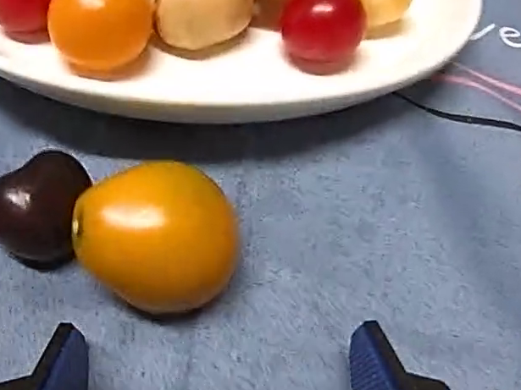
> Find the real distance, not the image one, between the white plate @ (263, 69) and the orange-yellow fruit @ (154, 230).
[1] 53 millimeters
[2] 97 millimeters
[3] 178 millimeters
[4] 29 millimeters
2
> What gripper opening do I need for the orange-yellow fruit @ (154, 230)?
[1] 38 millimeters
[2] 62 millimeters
1
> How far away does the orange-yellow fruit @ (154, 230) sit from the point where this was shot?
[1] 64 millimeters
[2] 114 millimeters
2
